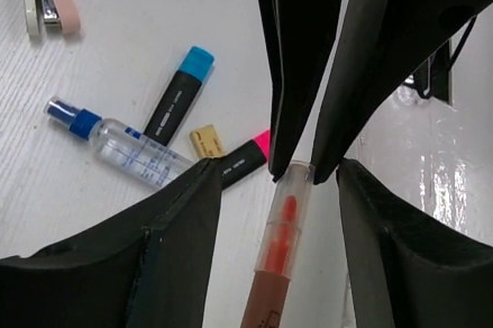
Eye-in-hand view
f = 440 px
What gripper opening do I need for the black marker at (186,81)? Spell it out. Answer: One inch.
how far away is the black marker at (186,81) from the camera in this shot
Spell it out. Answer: Sixteen inches.
